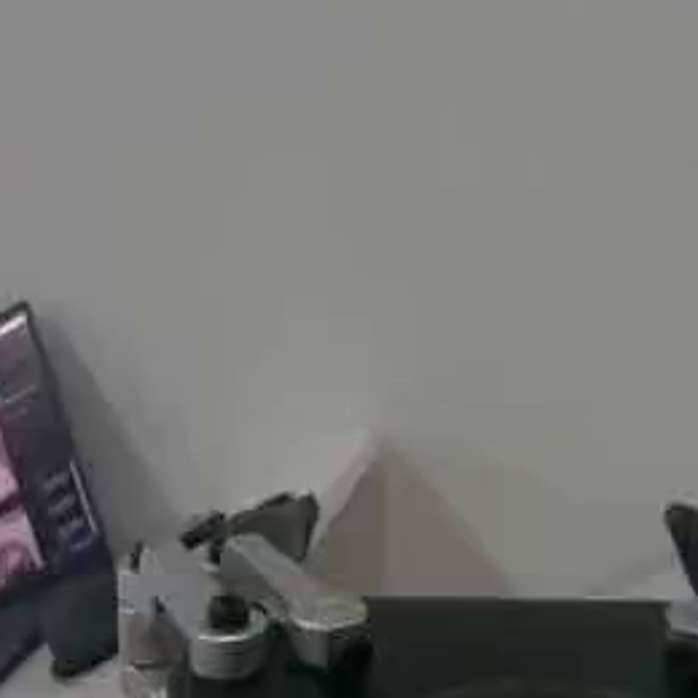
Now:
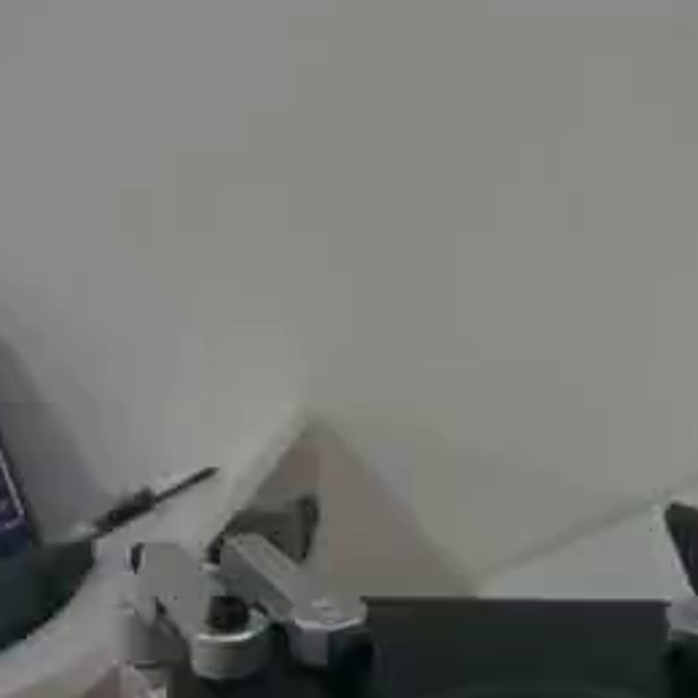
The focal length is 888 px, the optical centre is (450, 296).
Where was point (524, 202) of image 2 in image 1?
[602, 233]
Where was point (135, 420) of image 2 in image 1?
[207, 441]
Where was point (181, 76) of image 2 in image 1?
[262, 104]
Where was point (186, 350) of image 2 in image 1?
[259, 374]
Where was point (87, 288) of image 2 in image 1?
[164, 311]
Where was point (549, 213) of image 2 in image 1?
[626, 244]
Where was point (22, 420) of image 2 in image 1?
[97, 439]
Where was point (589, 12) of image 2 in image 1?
[671, 43]
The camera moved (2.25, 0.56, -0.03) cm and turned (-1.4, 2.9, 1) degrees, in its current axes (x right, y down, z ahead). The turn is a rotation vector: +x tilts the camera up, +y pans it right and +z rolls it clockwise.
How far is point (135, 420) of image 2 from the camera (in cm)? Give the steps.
Match in image 1: (207, 441)
Lens distortion: small
Without the rotation = (207, 441) rotated by (1.4, -2.9, -1) degrees = (161, 425)
Shift in x = 161 − 135 = 26 px
Pixels from centre = 161 − 450 = -289 px
Depth = (focal length × move right − pixels from centre × move ahead) ÷ shift = (888 × 2.25 − (-289) × (-0.03)) ÷ 26 = (1998 − 8.67) ÷ 26 = 1989.33 ÷ 26 = 76.5 cm
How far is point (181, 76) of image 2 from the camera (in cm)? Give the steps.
Match in image 1: (262, 104)
Lens distortion: small
Without the rotation = (262, 104) rotated by (1.4, -2.9, -1) degrees = (210, 82)
Shift in x = 210 − 181 = 29 px
Pixels from centre = 210 − 450 = -240 px
Depth = (focal length × move right − pixels from centre × move ahead) ÷ shift = (888 × 2.25 − (-240) × (-0.03)) ÷ 29 = (1998 − 7.2) ÷ 29 = 1990.8 ÷ 29 = 68.6 cm
